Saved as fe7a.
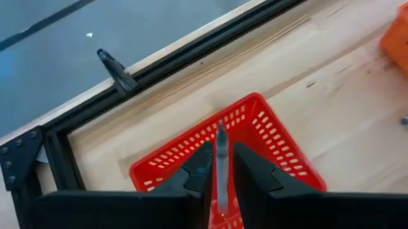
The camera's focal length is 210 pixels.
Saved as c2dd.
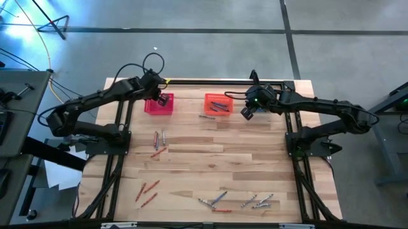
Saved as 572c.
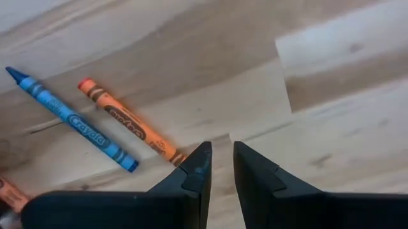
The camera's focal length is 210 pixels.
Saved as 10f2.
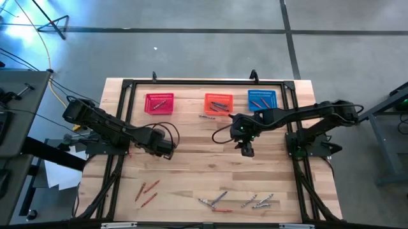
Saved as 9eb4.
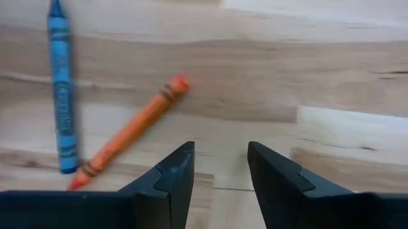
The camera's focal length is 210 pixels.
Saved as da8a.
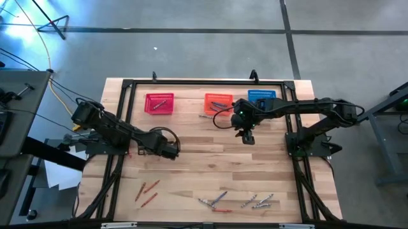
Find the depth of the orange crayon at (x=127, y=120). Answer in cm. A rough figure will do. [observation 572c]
around 12 centimeters
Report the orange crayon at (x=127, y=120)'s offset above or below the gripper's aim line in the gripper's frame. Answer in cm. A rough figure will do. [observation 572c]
up: 1 centimeter
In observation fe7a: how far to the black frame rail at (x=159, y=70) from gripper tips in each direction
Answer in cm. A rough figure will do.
left: 7 centimeters; up: 2 centimeters; forward: 18 centimeters
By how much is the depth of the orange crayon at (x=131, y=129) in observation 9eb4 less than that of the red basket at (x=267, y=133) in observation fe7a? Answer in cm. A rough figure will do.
11 centimeters
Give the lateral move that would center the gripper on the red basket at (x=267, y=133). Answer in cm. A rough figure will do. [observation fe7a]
right: 6 centimeters
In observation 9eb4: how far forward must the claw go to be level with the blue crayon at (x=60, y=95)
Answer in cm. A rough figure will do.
around 1 centimeter
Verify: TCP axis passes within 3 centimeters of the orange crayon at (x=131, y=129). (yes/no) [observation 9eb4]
no
